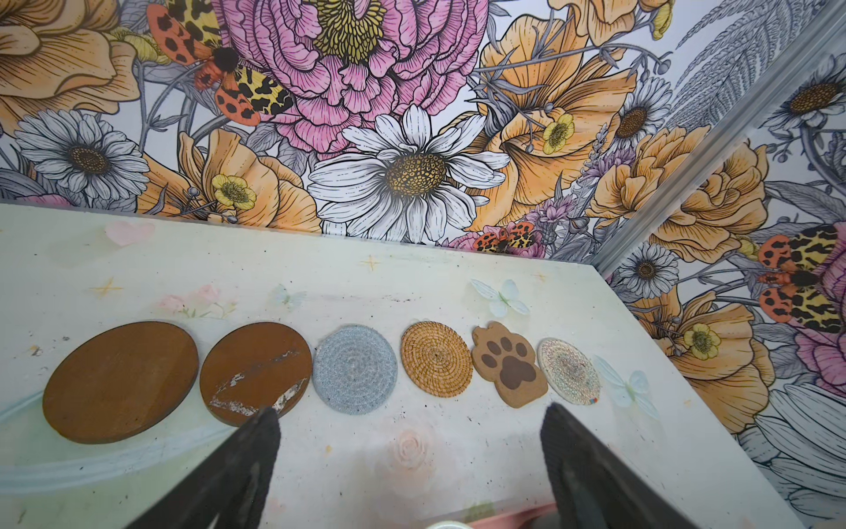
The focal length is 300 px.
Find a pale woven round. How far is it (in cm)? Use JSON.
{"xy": [436, 355], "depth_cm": 41.6}
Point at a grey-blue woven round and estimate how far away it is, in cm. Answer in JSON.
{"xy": [354, 375], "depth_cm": 35.6}
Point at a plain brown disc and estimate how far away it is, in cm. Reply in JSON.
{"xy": [119, 384], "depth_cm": 27.6}
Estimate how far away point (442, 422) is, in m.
0.36
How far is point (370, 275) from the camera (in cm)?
48.8
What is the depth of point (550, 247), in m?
0.72
